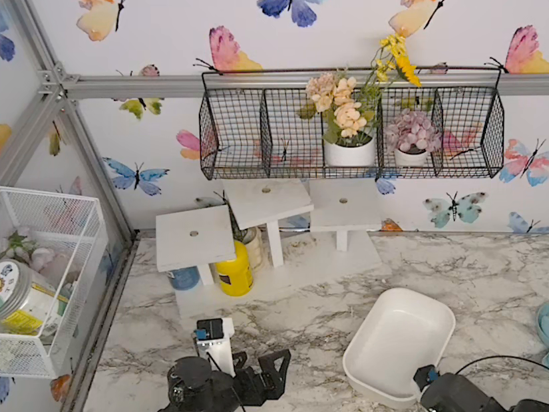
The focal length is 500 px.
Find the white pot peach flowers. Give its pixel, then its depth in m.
(346, 107), 0.820 m
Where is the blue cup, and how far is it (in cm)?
(187, 278), 107.7 cm
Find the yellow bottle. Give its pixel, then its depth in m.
(234, 277), 1.040 m
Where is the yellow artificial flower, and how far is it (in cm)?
(398, 57), 82.9 cm
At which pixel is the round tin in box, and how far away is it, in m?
(5, 287), 0.643 m
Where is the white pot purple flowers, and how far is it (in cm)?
(413, 134), 88.9 cm
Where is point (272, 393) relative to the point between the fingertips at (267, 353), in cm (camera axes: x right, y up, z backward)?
2.1, -4.7, 8.7
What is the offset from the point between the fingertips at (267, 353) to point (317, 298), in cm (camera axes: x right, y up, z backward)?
7.2, 8.4, -27.5
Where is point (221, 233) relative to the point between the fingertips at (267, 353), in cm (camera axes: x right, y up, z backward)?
-11.9, 21.9, -17.8
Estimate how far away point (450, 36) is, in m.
0.911
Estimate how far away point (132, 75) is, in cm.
95.9
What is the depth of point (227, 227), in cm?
103.0
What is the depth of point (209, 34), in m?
0.908
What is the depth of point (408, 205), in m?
1.224
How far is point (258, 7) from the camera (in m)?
0.872
